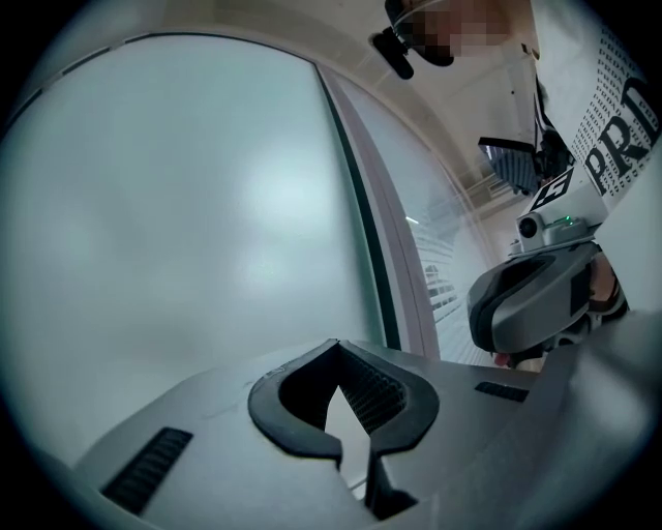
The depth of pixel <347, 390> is 9 centimetres.
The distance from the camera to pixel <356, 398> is 8 centimetres.
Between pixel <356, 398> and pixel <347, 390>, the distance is 1 centimetre.
